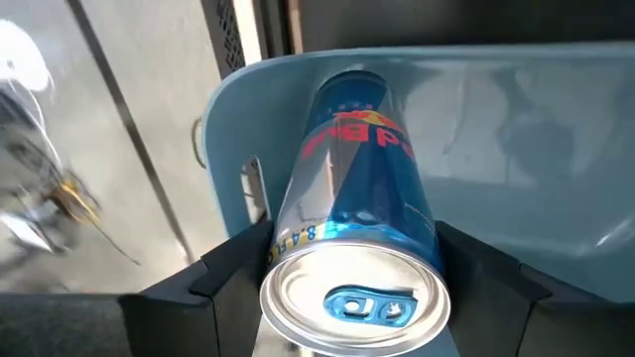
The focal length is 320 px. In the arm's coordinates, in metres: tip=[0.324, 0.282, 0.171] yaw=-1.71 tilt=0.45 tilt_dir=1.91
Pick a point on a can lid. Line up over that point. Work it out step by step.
Can lid: at (355, 297)
Spot straight below the gripper: (350, 237)
Error right in the picture ~ 0.011 m
Error up in the picture ~ 0.004 m
Picture right, in the arm's axes = (cos(yaw), sin(yaw)) = (cos(-1.71), sin(-1.71)) = (-0.139, -0.990)
Picture up, in the arm's axes = (-sin(yaw), cos(yaw)) = (0.990, -0.139)
Move = error right * picture right + error up * picture up = 0.011 * (-0.139, -0.990) + 0.004 * (0.990, -0.139) = (0.002, -0.011) m
Goal = tip + move = (0.324, 0.282) + (0.002, -0.011) = (0.326, 0.271) m
Length of the move = sqrt(0.002**2 + (-0.011)**2) = 0.011 m
Lined up before moving (within 0.02 m)? 0.011 < 0.02, so yes
